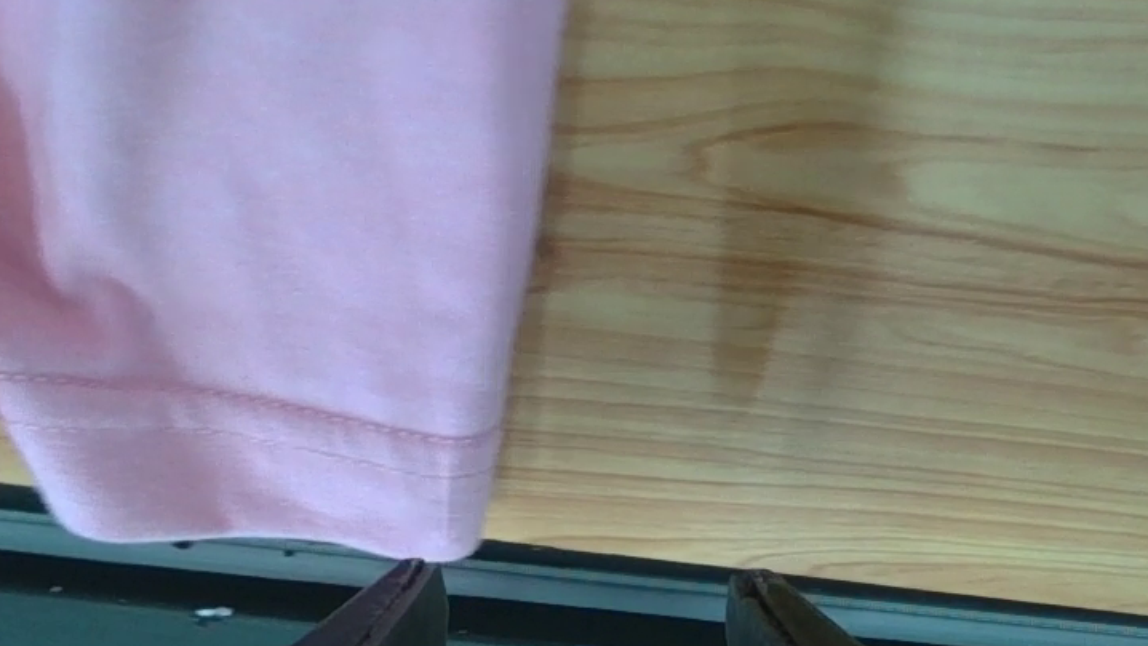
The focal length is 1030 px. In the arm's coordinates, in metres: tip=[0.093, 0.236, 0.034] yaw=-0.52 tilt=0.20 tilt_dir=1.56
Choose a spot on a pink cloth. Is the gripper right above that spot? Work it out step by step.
Pink cloth: at (69, 168)
Spot straight below the gripper: (598, 478)
Gap right in the picture: about -0.067 m
Gap up in the picture: about 0.056 m
Picture right, in the arm's axes = (cos(yaw), sin(yaw)) = (cos(-0.52), sin(-0.52)) = (0.868, -0.497)
Picture up, in the arm's axes = (-sin(yaw), cos(yaw)) = (0.497, 0.868)
Move = gap right * picture right + gap up * picture up = -0.067 * (0.868, -0.497) + 0.056 * (0.497, 0.868) = (-0.030, 0.082) m
Goal = tip + move = (0.093, 0.236) + (-0.030, 0.082) = (0.063, 0.318) m
Length of the move = sqrt((-0.030)^2 + 0.082^2) = 0.087 m
Lined up (within 0.02 m)? 0.087 >= 0.02, so no
